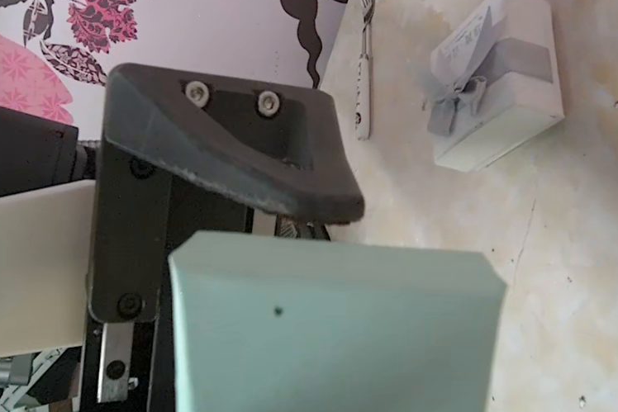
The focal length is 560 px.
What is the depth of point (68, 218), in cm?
17.2
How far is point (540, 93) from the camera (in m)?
0.277
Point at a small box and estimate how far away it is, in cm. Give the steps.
Position in the image: (496, 68)
Opposite edges: (436, 80), (557, 66)
Size in pixels = √((557 - 436)² + (80 - 66)²) = 122 px
Actual size ≈ 6.6 cm
Distance = focal length · actual size / size in pixels = 560 · 6.6 / 122 = 30.3 cm
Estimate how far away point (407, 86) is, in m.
0.464
